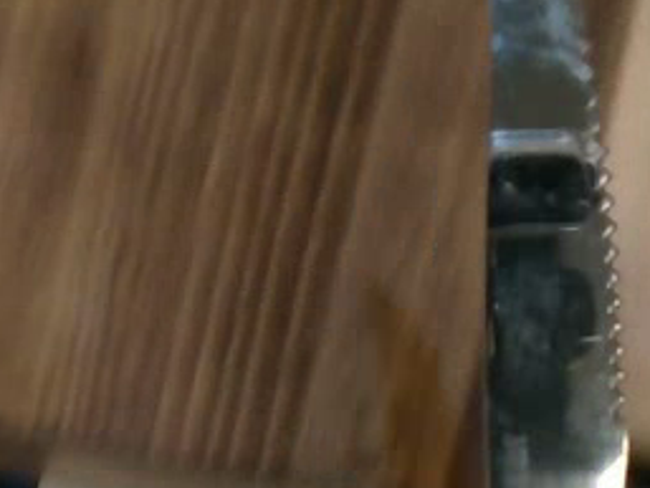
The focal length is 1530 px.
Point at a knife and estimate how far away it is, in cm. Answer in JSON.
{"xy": [560, 443], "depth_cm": 17.0}
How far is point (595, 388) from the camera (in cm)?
17.0
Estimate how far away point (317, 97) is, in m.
0.354
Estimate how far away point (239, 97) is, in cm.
35.9
